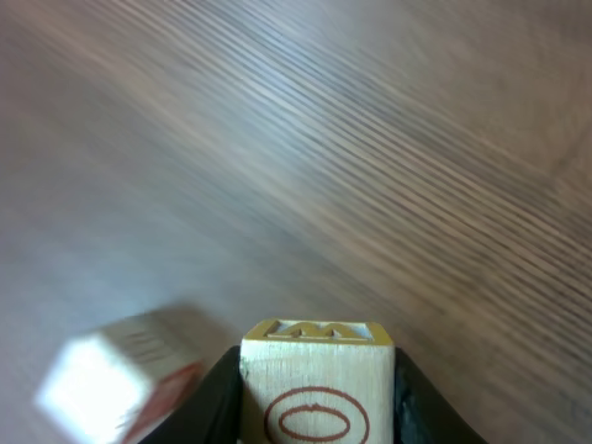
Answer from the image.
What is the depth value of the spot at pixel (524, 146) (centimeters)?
12.9 cm
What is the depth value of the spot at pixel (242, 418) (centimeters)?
8.0 cm
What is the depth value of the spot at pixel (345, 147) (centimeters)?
14.7 cm
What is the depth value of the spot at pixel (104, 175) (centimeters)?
17.7 cm
